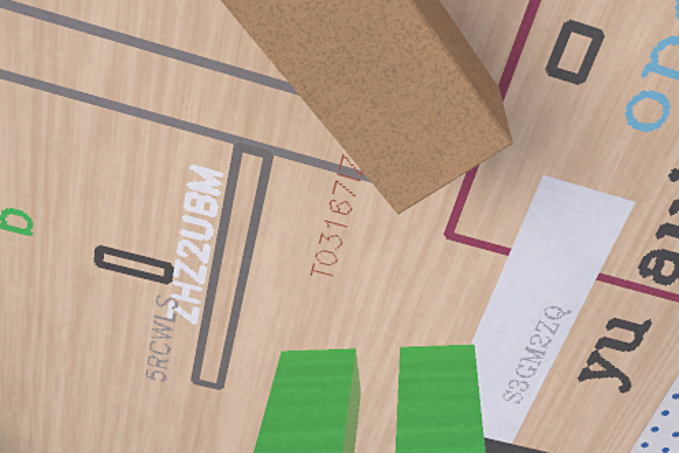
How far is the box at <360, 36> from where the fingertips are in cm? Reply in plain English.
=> It measures 9.3 cm.
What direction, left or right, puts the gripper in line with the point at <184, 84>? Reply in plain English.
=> From what I can see, left.
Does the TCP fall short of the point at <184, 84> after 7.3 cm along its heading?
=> Yep.
